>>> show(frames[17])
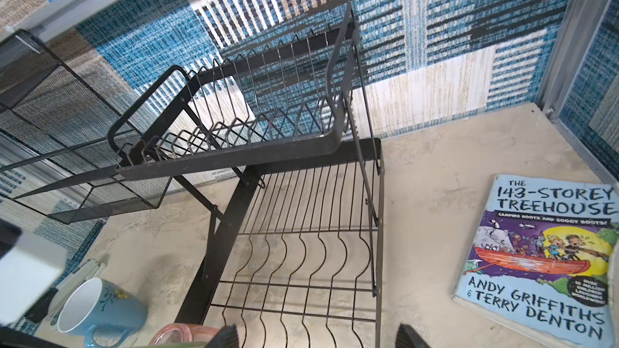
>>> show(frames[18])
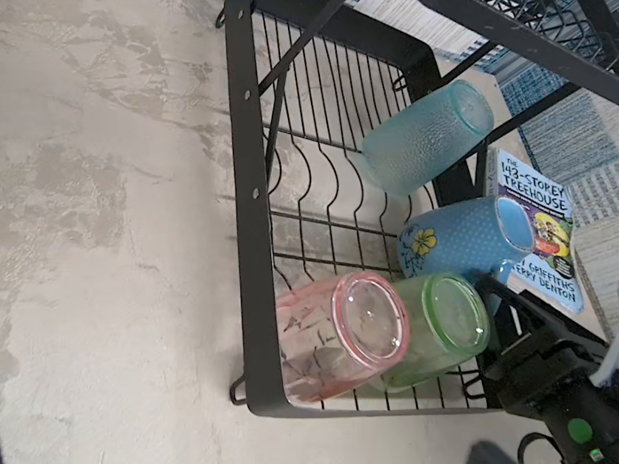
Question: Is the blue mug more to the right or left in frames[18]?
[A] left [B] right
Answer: [B] right

